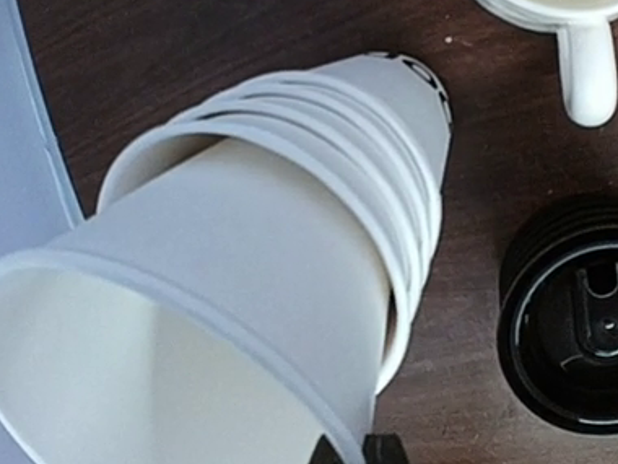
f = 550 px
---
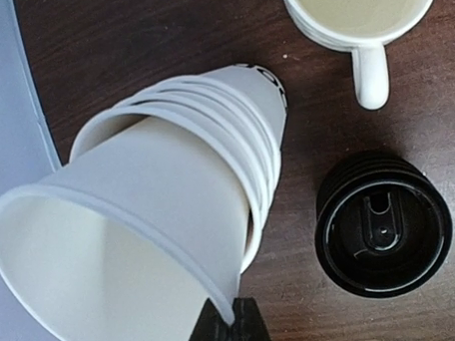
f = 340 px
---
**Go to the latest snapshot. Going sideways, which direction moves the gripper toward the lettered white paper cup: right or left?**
left

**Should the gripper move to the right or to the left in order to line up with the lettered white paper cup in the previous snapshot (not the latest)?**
left

